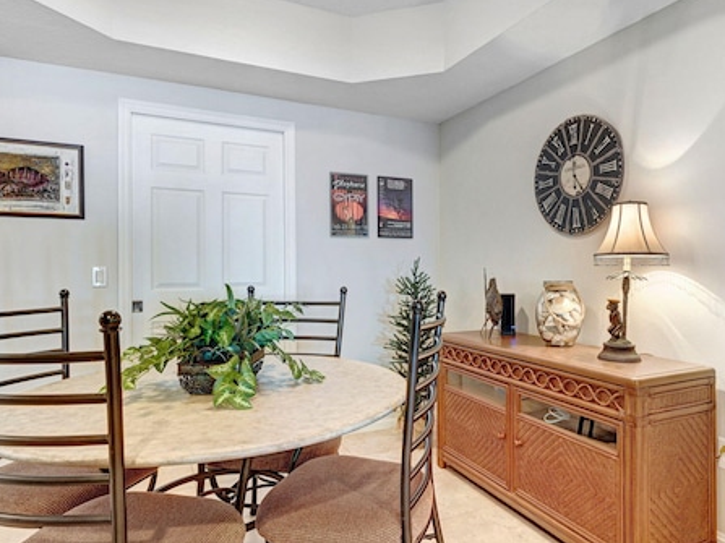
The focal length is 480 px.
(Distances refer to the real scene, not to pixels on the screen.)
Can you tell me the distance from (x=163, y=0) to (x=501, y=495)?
9.99 ft

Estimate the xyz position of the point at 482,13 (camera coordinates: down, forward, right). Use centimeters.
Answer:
(-134, 245, 63)

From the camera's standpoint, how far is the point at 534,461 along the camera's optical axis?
2.08 meters

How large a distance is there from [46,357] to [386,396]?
86cm

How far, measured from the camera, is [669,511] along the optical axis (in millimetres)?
1641

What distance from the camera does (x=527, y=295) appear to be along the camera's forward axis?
2831mm

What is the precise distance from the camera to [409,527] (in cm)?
125

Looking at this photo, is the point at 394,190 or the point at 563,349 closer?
the point at 563,349

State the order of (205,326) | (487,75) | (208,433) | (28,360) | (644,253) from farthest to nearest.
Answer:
(487,75)
(644,253)
(205,326)
(208,433)
(28,360)

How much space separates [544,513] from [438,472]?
0.83 metres

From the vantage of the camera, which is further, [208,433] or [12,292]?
[12,292]

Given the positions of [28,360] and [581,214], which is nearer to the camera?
[28,360]

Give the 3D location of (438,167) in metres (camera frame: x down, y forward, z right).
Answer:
(-0.84, 3.86, 0.63)

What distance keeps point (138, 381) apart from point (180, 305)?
149 cm

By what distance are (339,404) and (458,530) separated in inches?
46.8

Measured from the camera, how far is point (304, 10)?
114 inches

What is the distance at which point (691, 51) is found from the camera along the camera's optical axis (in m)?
1.88

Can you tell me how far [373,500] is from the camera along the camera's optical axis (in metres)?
1.39

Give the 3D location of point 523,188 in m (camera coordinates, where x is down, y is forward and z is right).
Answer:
(-0.51, 2.89, 1.00)

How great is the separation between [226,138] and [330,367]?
2.04 m

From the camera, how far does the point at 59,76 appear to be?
2.95m

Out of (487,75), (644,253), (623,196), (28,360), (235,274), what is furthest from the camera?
(235,274)

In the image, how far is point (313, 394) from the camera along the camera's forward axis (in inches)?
59.4
